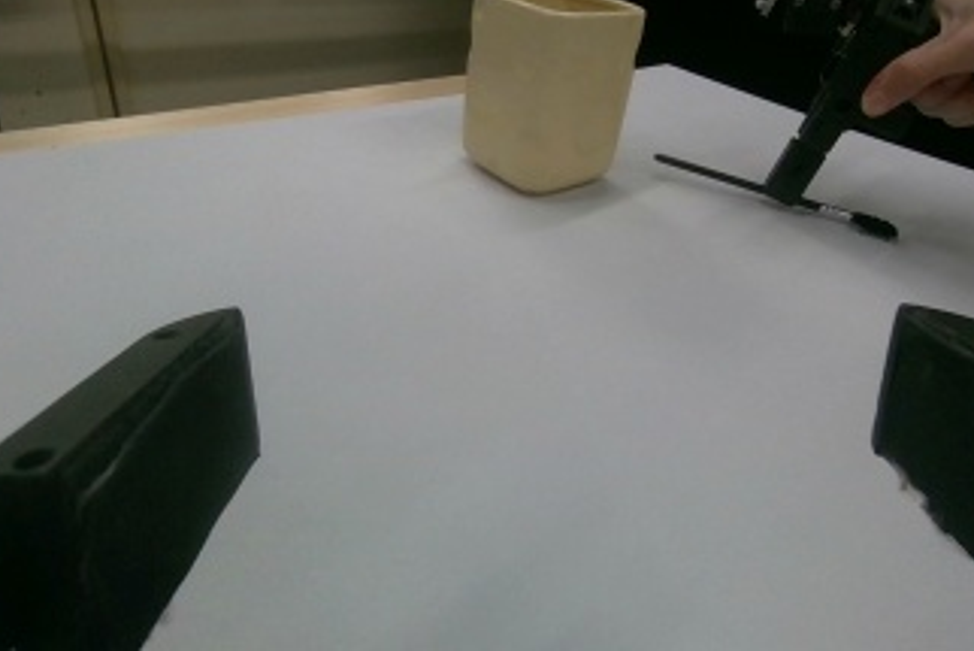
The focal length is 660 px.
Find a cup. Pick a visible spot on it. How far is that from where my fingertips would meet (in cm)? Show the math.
Where the fingertips would meet: pixel (559, 326), depth ≈ 11.2 cm
Cup: pixel (555, 31), depth ≈ 35.0 cm
Ahead = object depth - fingertip depth = 35.0 - 11.2 = 23.8 cm
Right of the fingertips ≈ 2.0 cm
Down from the fingertips ≈ -14.3 cm
Total distance = √(ahead² + right² + down²) = √(23.8² + 2.0² + (-14.3)²) = 27.8 cm
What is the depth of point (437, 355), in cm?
27.4
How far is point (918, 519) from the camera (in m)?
0.229
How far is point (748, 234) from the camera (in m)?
0.402
